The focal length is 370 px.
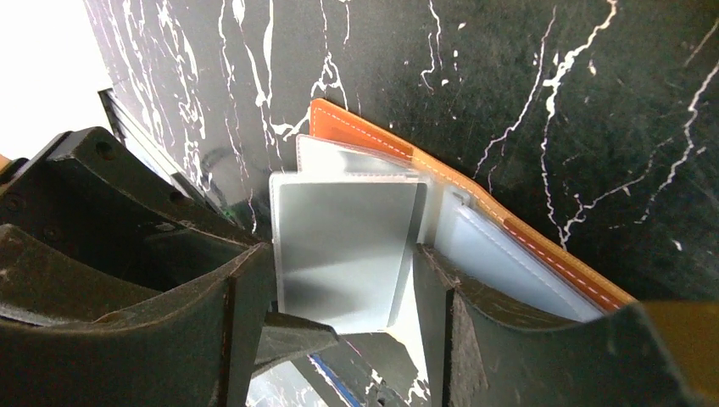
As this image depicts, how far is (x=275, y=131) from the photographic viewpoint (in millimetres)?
205

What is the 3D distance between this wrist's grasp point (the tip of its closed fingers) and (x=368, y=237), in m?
0.02

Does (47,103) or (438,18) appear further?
(47,103)

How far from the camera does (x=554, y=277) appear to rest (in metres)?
0.10

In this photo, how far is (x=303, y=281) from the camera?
0.14m

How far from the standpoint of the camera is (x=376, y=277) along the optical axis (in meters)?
0.15

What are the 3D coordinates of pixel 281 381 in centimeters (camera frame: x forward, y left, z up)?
(43.1, 9.2, -20.6)

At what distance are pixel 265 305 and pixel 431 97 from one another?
0.314 ft

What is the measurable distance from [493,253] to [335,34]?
10.0cm

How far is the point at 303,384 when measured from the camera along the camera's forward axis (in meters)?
0.36

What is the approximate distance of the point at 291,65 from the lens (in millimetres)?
170

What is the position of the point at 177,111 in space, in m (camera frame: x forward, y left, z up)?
(0.315, 0.157, 0.083)

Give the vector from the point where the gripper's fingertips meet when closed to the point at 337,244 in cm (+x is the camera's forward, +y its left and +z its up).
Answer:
(-1.5, 0.0, 0.4)

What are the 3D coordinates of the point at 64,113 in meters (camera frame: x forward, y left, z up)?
(0.487, 0.397, 0.126)

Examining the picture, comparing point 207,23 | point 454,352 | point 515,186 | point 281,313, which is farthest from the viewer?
point 207,23

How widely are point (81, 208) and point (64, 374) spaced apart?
0.365 ft

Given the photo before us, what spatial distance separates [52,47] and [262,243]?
0.49 metres

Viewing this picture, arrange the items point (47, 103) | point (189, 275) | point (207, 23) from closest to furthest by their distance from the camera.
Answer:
point (189, 275), point (207, 23), point (47, 103)

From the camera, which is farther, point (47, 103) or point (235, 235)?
point (47, 103)

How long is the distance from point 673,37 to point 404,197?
3.13 inches

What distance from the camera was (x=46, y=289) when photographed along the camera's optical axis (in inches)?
3.95

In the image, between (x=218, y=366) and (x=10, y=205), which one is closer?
(x=218, y=366)

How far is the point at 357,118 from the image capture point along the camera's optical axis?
5.88 inches

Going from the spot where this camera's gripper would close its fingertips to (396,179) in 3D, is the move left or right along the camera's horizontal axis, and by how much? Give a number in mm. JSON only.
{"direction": "right", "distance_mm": 20}

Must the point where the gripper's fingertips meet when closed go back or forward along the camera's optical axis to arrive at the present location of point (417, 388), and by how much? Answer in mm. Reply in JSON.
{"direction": "forward", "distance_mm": 54}

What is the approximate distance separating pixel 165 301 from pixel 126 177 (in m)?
0.08

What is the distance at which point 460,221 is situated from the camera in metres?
0.12
